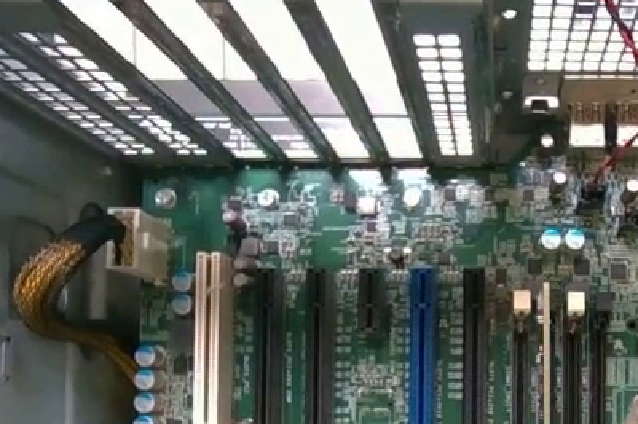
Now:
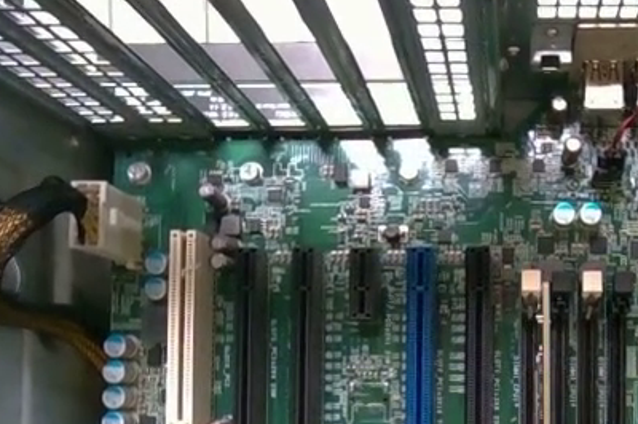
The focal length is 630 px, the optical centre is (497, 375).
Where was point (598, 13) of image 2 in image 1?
[582, 67]
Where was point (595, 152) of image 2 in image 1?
[579, 182]
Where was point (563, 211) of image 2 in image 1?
[551, 237]
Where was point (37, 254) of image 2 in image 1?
[77, 274]
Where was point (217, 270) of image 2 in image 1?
[238, 288]
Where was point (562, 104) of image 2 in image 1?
[549, 141]
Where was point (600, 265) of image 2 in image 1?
[583, 285]
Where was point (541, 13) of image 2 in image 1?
[531, 66]
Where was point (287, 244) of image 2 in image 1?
[301, 264]
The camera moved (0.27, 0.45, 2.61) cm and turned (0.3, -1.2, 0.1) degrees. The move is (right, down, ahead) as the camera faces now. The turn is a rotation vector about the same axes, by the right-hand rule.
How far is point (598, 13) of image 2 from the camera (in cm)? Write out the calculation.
In image 1: (582, 67)
Lens distortion: small
With the camera's turn undone = (582, 67) rotated by (-0.3, 1.2, -0.1) degrees = (595, 70)
Shift in y = 70 - 13 = 57 px
Pixels from centre = 70 - 375 = -305 px
Depth = (focal length · move down - pixels from centre · move ahead) / shift = (630 · 0.45 - (-305) · 2.61) / 57 = (283.5 - (-796.05)) / 57 = 1079.55 / 57 = 18.9 cm
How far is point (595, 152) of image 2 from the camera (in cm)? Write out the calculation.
In image 1: (579, 182)
Lens distortion: small
With the camera's turn undone = (579, 182) rotated by (-0.3, 1.2, -0.1) degrees = (592, 185)
Shift in y = 185 - 152 = 33 px
Pixels from centre = 185 - 375 = -190 px
Depth = (focal length · move down - pixels from centre · move ahead) / shift = (630 · 0.45 - (-190) · 2.61) / 33 = (283.5 - (-495.9)) / 33 = 779.4 / 33 = 23.6 cm
